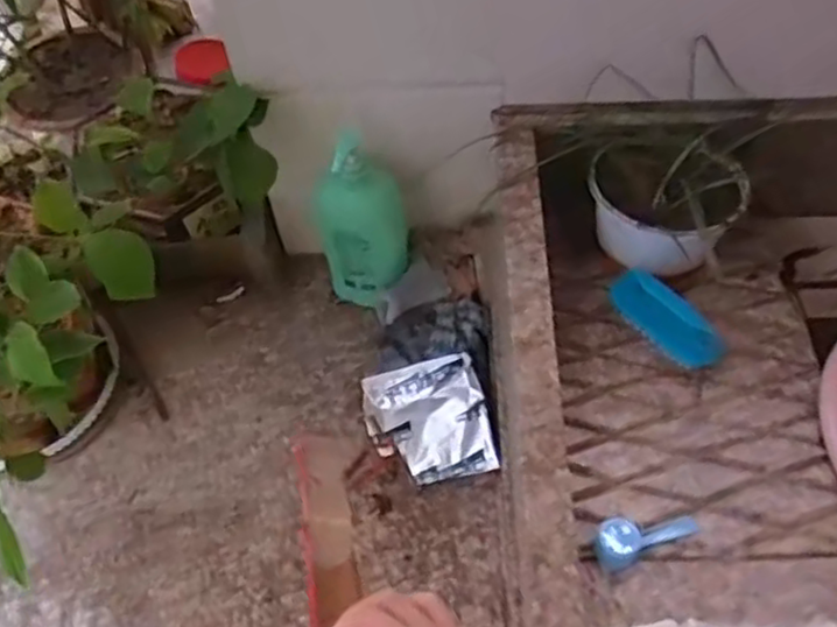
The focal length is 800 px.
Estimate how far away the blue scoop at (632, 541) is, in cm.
68.0
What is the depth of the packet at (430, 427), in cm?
93.7
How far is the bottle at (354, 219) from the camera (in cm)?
93.5
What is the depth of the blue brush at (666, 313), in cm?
79.7
